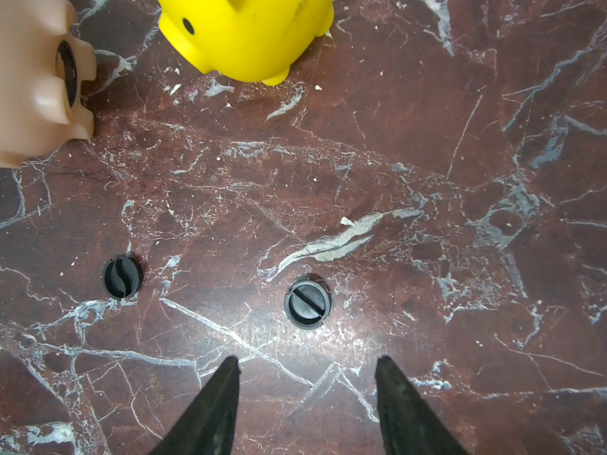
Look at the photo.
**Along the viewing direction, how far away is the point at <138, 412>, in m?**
Approximately 0.23 m

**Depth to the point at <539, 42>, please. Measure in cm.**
Approximately 18 cm

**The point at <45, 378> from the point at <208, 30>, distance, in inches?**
Approximately 13 in

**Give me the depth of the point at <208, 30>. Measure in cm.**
Approximately 14 cm

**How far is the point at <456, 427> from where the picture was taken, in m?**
Approximately 0.19 m

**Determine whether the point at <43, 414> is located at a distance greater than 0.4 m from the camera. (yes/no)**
No

